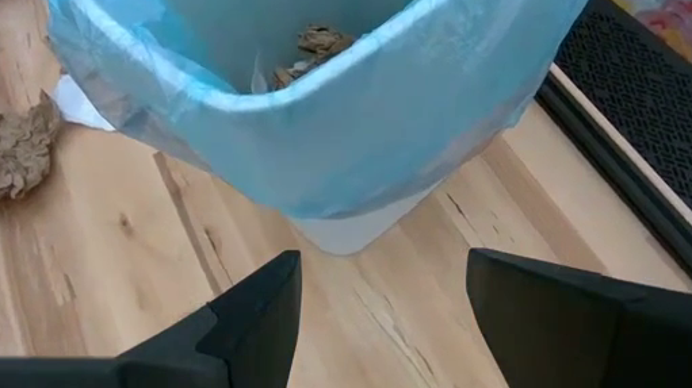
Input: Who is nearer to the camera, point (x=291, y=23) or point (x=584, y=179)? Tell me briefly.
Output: Between point (x=584, y=179) and point (x=291, y=23), the nearer to the camera turns out to be point (x=291, y=23).
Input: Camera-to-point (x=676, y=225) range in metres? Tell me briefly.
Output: From the viewpoint of this photo, point (x=676, y=225) is 0.372 metres away.
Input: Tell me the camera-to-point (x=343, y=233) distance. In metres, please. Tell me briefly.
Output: The estimated depth of point (x=343, y=233) from the camera is 0.402 metres.
